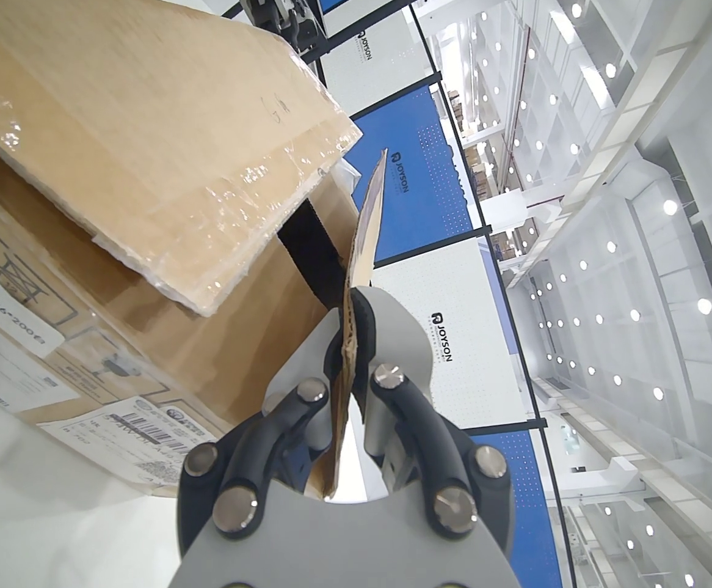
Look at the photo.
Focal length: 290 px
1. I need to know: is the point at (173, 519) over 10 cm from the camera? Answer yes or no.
Yes.
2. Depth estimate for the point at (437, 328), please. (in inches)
Roughly 94.0 in.
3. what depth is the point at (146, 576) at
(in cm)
Roughly 19.7 cm.
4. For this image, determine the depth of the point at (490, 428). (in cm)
Roughly 217.3 cm.
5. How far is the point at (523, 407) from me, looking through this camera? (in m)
Roughly 2.103 m.
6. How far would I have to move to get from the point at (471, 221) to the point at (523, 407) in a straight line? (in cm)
Roughly 140.3 cm.
